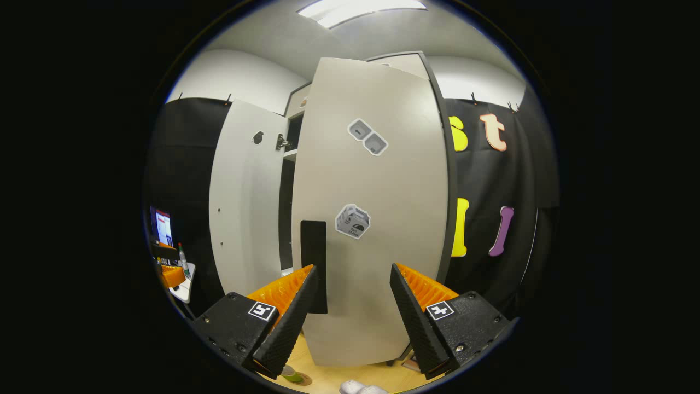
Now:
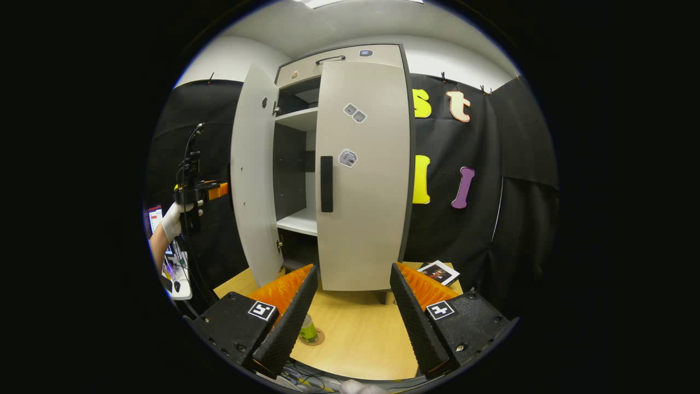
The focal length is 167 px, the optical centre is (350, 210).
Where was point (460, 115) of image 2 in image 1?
[496, 143]
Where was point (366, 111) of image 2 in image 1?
[386, 136]
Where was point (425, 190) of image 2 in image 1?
[463, 240]
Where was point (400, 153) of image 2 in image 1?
[434, 204]
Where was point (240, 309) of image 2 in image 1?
on the gripper
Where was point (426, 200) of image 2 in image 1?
[463, 252]
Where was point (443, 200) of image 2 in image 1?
[480, 250]
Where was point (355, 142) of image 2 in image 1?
[368, 188]
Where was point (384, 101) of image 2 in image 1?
[409, 123]
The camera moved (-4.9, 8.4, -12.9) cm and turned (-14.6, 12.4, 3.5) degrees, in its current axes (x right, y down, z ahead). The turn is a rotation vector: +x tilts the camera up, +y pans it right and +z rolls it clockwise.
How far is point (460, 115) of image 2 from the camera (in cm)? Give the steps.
Match in image 1: (496, 143)
Lens distortion: too large to triangulate
Estimated depth ~ 68.6 cm
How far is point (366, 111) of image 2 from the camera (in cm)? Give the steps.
Match in image 1: (386, 136)
Lens distortion: too large to triangulate
Estimated depth ~ 37.8 cm
